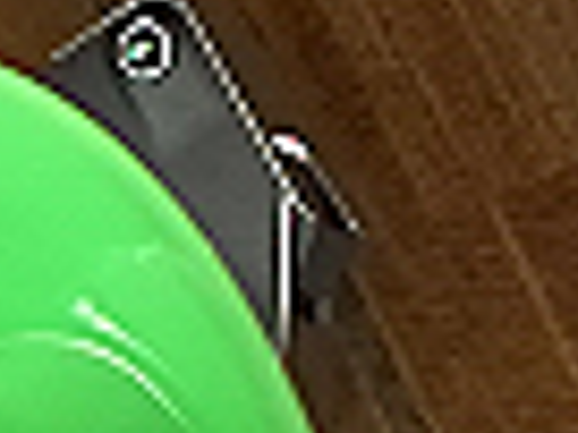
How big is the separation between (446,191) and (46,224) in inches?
33.61

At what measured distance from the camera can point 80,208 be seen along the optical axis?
0.512ft

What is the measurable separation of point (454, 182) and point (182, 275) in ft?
2.823

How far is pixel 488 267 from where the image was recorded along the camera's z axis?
984 mm

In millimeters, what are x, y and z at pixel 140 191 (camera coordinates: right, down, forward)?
(-29, -5, 146)

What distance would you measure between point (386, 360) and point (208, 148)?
44.5 cm

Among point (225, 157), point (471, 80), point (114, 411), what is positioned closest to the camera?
point (114, 411)

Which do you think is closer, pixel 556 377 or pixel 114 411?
pixel 114 411

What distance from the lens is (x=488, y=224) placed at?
0.977 meters

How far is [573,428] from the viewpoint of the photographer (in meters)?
0.987

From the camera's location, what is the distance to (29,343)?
6.86 inches

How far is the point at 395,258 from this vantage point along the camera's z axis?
1006 millimetres

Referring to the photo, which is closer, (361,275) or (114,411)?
(114,411)

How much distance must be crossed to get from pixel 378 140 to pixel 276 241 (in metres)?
0.328

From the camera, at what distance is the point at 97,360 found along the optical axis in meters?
0.171

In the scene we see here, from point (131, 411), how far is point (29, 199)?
0.173 feet

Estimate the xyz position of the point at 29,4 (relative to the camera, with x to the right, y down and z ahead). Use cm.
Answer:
(-36.6, -30.3, 105.9)

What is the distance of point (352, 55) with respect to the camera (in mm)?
980

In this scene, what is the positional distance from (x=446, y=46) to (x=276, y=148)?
33.5 cm

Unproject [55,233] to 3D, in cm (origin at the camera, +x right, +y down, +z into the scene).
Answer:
(-5.1, 0.4, 16.2)

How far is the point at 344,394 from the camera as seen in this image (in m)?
1.046

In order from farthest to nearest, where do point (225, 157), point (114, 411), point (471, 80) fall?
1. point (471, 80)
2. point (225, 157)
3. point (114, 411)
